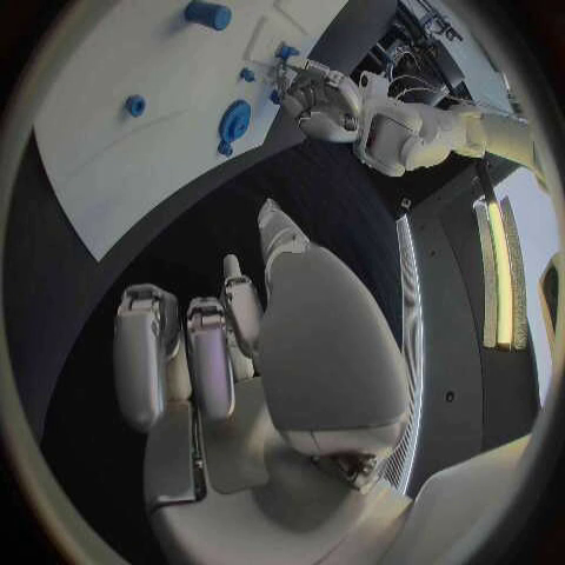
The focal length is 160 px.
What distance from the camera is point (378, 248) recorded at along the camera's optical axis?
4.771 feet

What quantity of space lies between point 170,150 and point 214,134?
0.08 metres

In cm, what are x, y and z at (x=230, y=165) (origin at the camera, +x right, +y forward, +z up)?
(-11.1, 32.0, 21.8)

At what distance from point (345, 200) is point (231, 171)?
129.9cm

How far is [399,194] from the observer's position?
6.679ft

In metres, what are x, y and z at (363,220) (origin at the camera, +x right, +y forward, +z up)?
(0.863, 1.427, 0.504)

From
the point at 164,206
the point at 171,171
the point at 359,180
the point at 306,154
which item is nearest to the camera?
the point at 171,171

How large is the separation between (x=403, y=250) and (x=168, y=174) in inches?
100.49

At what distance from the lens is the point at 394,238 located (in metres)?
1.90

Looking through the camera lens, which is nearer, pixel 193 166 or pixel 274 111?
pixel 193 166

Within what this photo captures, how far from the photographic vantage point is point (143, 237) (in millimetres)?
205

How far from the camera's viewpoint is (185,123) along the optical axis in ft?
0.44

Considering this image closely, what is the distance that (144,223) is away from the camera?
0.19 meters

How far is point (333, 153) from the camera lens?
1557mm

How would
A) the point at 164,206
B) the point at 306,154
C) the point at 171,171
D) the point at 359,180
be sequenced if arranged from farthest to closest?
the point at 359,180, the point at 306,154, the point at 164,206, the point at 171,171

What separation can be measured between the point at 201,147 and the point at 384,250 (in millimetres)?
1893

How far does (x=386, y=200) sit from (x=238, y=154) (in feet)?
9.38

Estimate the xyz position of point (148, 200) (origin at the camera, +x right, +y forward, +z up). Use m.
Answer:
(-0.179, 0.165, 0.091)

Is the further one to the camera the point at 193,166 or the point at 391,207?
the point at 391,207

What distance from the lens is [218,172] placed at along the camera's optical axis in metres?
0.30

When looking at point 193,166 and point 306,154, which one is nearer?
point 193,166

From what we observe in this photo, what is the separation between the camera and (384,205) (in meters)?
2.05

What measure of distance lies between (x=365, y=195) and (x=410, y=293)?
1.09 metres
